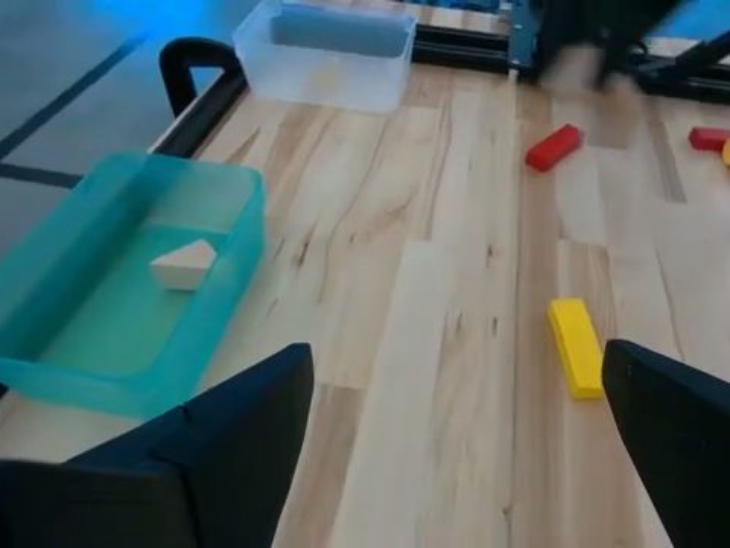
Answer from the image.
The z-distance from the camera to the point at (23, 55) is 2.42 m.
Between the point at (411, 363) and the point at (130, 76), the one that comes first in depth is the point at (411, 363).
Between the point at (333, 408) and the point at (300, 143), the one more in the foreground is the point at (333, 408).
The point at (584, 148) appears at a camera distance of 0.51 m.
